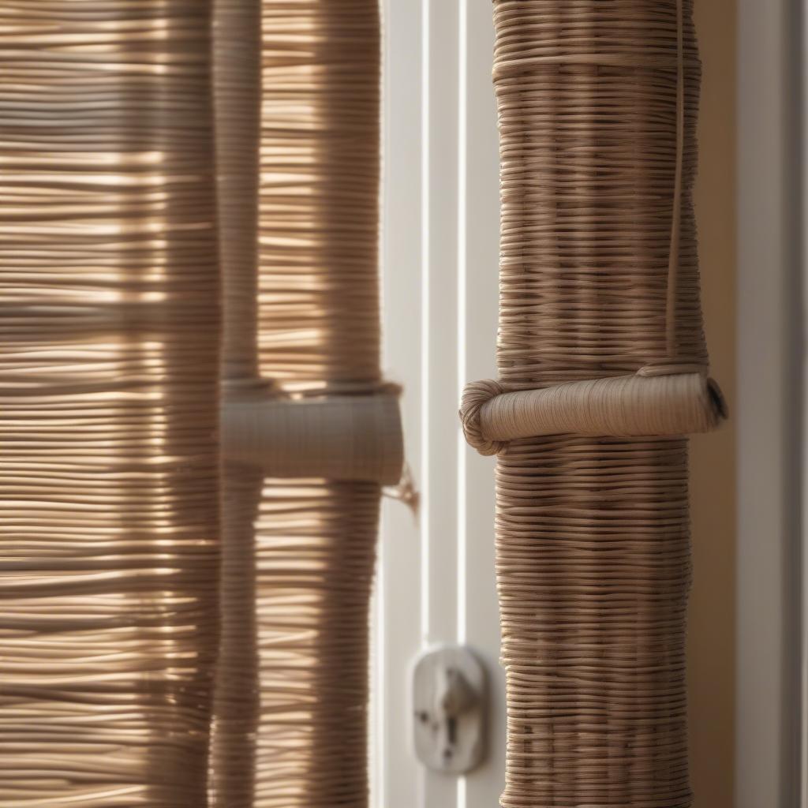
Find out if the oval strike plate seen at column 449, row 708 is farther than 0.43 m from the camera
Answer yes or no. Yes.
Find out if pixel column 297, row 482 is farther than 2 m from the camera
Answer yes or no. No.
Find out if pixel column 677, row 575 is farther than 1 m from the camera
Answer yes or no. No.
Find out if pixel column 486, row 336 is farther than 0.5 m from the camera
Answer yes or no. Yes.
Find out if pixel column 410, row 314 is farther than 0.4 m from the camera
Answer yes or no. Yes.
